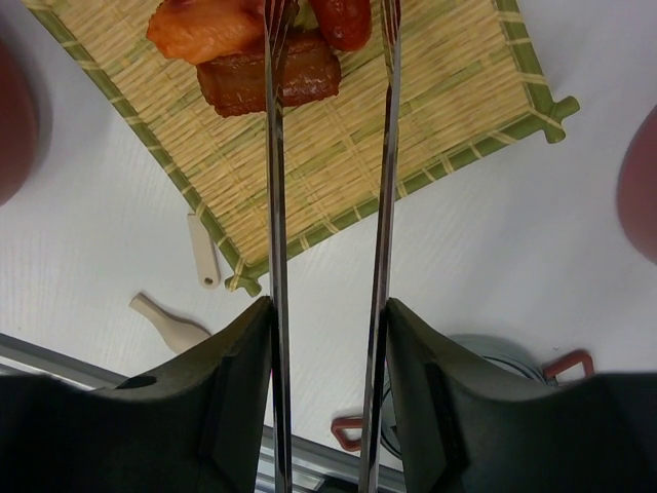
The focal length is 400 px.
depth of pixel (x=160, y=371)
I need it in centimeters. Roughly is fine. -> 8 centimeters
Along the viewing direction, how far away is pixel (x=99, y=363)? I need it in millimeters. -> 339 millimeters
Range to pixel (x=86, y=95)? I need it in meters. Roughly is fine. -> 0.24 meters
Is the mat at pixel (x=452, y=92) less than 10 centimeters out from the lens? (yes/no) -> no
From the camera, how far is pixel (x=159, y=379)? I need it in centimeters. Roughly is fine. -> 7 centimeters
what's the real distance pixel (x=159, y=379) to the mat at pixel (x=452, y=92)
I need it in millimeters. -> 205 millimeters
